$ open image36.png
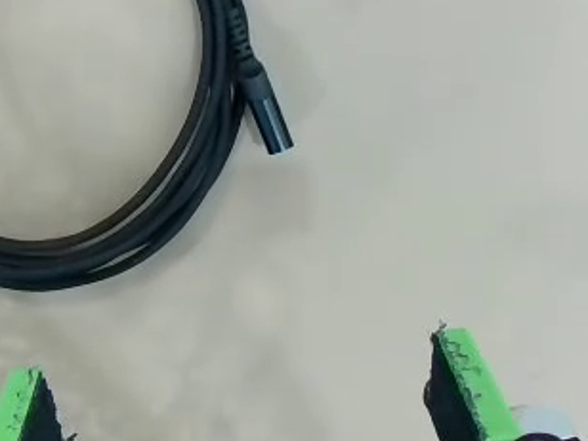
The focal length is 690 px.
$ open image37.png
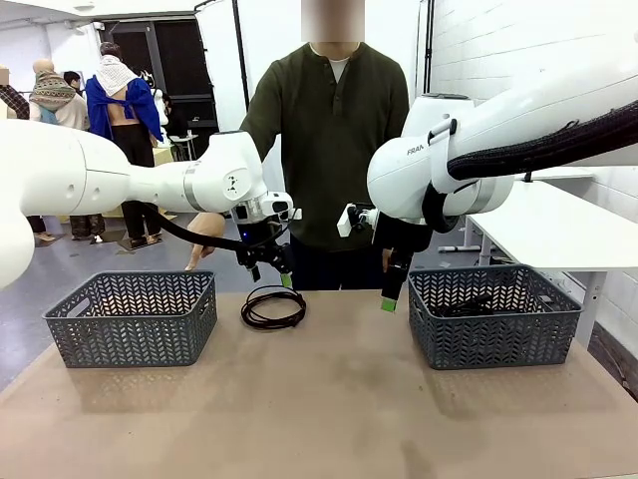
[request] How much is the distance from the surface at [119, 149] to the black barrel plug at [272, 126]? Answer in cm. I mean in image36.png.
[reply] 6.1 cm
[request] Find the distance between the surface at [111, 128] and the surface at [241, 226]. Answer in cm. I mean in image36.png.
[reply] 6.5 cm
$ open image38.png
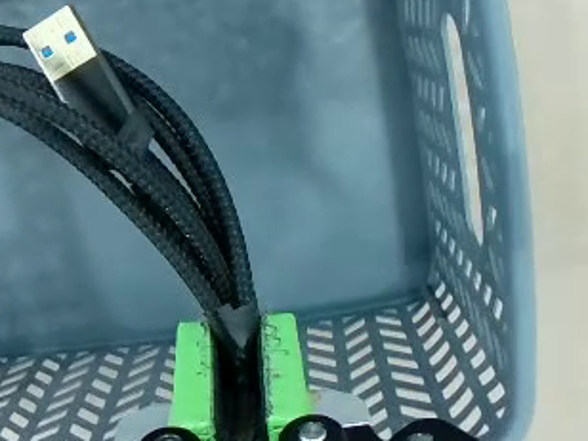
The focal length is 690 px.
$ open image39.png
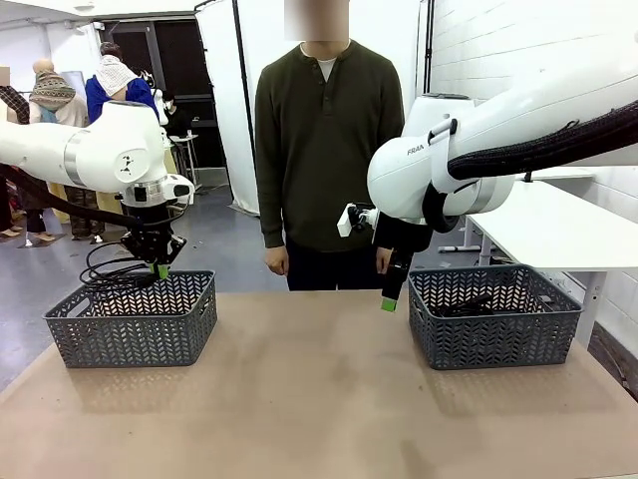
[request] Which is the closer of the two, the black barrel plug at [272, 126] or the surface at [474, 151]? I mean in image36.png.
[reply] The black barrel plug at [272, 126]
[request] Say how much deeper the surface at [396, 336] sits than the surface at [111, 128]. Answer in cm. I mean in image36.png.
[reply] 5.2 cm
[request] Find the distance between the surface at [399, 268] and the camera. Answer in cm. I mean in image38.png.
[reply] 35.6 cm
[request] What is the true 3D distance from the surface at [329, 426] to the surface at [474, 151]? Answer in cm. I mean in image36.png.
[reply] 14.1 cm
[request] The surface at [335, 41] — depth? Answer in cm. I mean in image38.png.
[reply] 32.2 cm
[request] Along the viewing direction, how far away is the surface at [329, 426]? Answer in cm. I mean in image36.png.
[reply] 31.6 cm
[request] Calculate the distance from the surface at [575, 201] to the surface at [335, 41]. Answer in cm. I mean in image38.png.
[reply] 15.1 cm
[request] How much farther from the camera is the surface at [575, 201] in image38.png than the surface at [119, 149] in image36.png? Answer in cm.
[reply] 8.4 cm
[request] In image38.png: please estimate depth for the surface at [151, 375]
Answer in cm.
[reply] 33.9 cm
